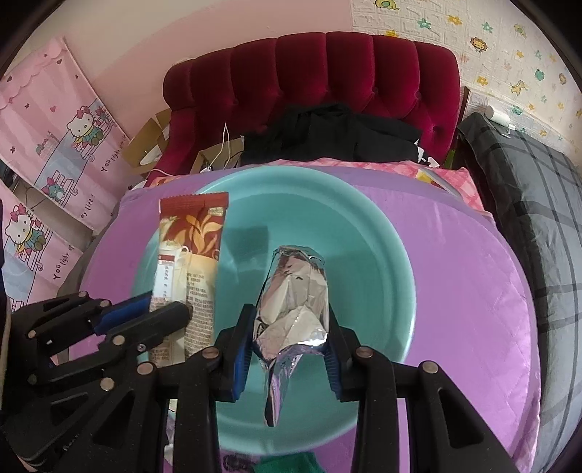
From the lens, the basin at (382, 254) is about 181 mm away.
Between the crinkled silver foil packet at (294, 291) and the sachet at (192, 236), the lens is nearest to the crinkled silver foil packet.
Out of pixel (246, 332) and pixel (229, 385), closest to the camera is pixel (229, 385).
Between pixel (400, 384) and pixel (229, 243), the one lying at greater depth is pixel (229, 243).
Relative to the camera, pixel (243, 206) sits at a depth of 256 mm.
